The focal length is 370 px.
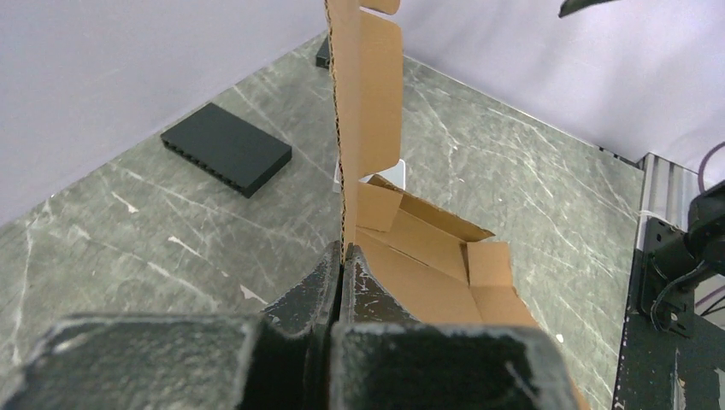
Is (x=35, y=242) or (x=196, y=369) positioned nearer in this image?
(x=196, y=369)

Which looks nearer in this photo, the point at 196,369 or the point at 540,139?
the point at 196,369

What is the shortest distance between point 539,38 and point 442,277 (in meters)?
0.527

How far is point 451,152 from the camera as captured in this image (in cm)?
63.4

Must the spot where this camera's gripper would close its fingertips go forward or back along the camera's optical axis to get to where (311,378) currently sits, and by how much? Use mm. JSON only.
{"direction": "back", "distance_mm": 96}

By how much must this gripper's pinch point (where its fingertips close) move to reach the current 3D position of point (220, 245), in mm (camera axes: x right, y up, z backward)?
(-171, -31, -312)

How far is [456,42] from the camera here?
0.781 m

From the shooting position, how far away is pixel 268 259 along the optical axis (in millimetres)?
461

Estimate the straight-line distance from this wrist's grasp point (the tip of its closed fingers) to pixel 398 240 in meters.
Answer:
0.322

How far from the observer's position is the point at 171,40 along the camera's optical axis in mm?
514

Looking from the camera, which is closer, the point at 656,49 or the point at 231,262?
the point at 231,262

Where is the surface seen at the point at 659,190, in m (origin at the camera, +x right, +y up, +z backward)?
(0.537, 0.030, -0.657)

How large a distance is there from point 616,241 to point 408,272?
368mm

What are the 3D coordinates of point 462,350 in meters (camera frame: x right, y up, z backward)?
(0.009, -0.013, -0.033)

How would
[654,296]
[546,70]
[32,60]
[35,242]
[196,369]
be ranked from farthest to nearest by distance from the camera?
1. [546,70]
2. [654,296]
3. [35,242]
4. [32,60]
5. [196,369]

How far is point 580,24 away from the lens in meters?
0.646

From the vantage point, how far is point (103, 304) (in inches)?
15.64

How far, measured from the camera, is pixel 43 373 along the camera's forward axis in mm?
31

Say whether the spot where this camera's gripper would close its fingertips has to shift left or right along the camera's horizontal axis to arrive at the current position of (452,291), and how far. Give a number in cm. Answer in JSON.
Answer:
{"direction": "right", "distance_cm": 11.7}

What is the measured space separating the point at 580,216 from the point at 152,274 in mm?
619

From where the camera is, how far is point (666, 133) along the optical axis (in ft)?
2.258

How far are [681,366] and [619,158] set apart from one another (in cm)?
39.7

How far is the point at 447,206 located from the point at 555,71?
397 mm

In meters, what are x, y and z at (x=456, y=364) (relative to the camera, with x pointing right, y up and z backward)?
(0.008, -0.014, -0.032)

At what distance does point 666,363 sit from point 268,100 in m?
0.689

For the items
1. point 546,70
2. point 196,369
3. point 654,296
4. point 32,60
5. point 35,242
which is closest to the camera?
point 196,369

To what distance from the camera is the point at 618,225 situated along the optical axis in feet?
1.937
